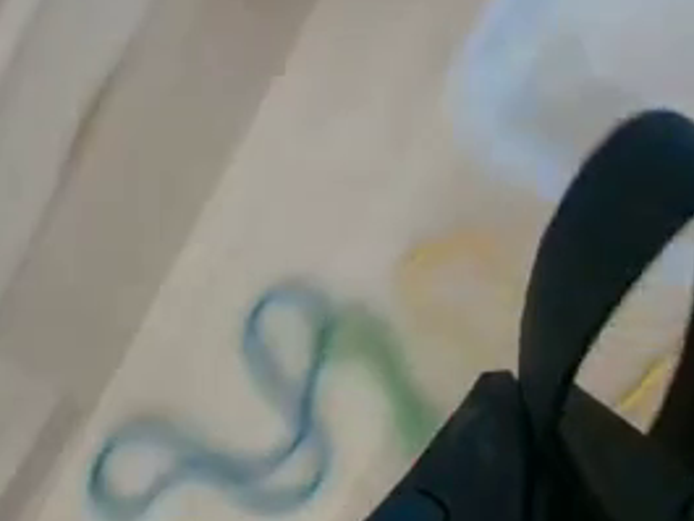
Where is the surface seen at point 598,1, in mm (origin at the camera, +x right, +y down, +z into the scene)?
(81, -84, 267)

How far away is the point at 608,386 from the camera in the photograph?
283 mm

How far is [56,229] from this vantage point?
30.9 cm

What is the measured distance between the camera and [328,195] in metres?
0.291

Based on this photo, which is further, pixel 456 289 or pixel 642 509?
pixel 456 289

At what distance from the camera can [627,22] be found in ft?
0.874

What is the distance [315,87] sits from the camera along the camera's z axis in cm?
28.7

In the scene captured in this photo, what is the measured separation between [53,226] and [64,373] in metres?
0.053

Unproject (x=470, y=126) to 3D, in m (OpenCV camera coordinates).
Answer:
(0.041, -0.044, 0.280)

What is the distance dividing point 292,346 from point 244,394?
0.025 m

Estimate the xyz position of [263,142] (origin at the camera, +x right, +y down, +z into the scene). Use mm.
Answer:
(-28, -40, 292)

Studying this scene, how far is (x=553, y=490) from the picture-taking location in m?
0.083

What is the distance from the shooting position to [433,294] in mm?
289

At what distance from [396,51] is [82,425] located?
0.175m

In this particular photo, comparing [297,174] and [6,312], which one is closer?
[297,174]

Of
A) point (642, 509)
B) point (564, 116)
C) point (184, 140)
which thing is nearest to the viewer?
point (642, 509)

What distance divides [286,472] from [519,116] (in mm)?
149

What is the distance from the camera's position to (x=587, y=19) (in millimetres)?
268

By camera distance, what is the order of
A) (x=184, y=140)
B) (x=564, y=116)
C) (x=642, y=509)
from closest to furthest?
(x=642, y=509) < (x=564, y=116) < (x=184, y=140)

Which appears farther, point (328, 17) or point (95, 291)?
point (95, 291)

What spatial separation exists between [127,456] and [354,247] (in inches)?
4.52

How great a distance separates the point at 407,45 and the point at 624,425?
21.4 centimetres

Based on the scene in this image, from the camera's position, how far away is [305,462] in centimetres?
30.5
